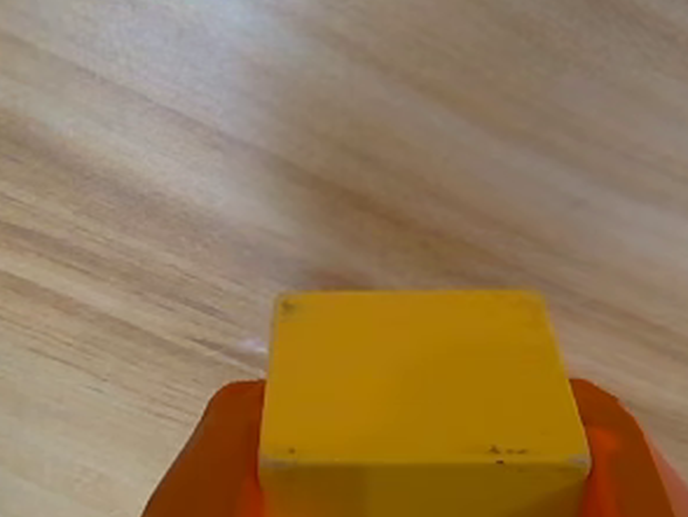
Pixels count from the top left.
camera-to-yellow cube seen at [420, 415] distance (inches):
4.8
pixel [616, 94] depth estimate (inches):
6.5
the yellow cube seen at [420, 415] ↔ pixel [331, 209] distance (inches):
2.5
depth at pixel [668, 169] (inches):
6.7
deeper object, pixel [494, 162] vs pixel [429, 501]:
pixel [494, 162]
